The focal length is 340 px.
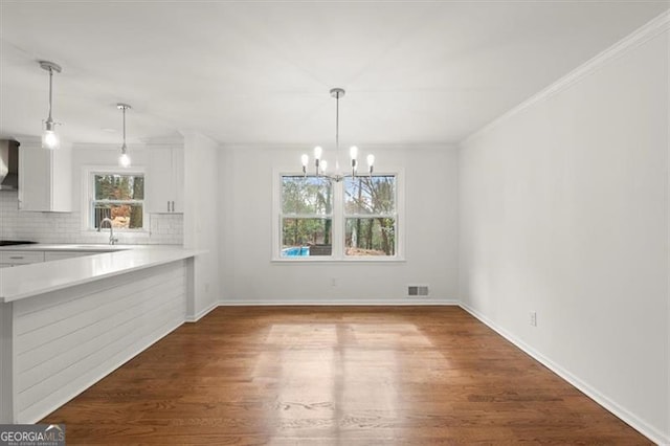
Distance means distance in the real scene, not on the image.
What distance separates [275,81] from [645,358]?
10.5 ft

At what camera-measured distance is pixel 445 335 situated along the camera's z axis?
152 inches

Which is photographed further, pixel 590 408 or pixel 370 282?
pixel 370 282

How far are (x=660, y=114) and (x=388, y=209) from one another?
3.57 meters

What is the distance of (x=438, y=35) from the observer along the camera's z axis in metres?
2.14

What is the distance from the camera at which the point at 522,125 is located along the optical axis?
3465 mm

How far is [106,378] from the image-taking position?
2820 mm

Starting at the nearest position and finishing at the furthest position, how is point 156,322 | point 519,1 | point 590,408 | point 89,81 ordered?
1. point 519,1
2. point 590,408
3. point 89,81
4. point 156,322

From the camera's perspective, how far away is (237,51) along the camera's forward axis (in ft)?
7.74

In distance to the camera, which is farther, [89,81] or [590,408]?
[89,81]

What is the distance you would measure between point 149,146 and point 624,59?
17.6 feet

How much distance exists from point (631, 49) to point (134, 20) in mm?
3058

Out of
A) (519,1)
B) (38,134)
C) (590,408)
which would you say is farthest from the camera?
(38,134)

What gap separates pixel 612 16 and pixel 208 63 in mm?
2573

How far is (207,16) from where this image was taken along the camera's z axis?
1949 mm

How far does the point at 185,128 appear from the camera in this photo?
4309 millimetres

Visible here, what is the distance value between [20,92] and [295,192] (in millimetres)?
3262

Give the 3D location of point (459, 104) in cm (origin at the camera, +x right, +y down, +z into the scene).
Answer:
(124, -119, 343)

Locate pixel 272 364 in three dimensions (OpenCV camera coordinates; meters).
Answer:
(-0.56, 1.27, 3.08)

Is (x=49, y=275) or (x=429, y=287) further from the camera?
(x=429, y=287)

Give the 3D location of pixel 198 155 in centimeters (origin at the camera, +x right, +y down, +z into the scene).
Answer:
(-181, -90, 457)

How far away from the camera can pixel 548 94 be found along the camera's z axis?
303 cm

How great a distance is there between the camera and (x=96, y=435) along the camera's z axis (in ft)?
6.82
